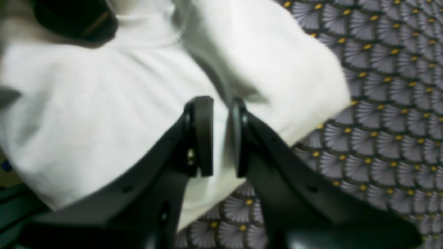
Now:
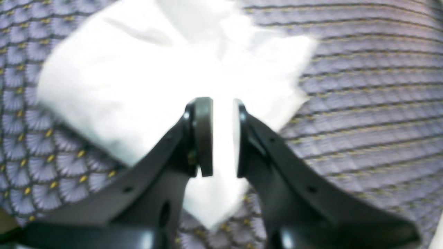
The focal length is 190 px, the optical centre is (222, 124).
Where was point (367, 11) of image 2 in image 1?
out of view
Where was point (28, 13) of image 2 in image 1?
out of view
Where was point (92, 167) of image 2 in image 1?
hidden
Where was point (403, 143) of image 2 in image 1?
out of view
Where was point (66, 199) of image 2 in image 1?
hidden
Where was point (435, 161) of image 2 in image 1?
out of view
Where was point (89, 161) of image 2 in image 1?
hidden
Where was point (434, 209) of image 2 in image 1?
out of view
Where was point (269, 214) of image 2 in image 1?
on the gripper
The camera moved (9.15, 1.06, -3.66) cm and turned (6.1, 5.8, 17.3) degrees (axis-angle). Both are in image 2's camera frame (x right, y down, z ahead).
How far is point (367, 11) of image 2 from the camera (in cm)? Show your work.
Same point in image 1: out of view, so can't triangulate
Depth by eye ≈ 28.7 cm
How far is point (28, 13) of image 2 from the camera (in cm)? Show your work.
Same point in image 1: out of view, so can't triangulate
Depth by eye ≈ 21.0 cm
